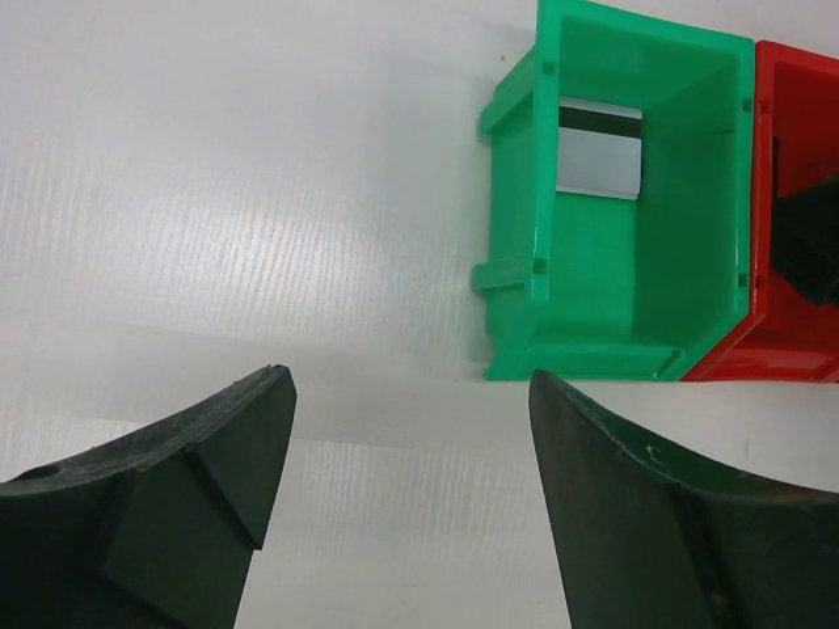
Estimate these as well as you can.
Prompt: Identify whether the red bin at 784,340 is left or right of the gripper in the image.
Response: That's right.

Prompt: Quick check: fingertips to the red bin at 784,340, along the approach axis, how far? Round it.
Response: Looks like 12 cm.

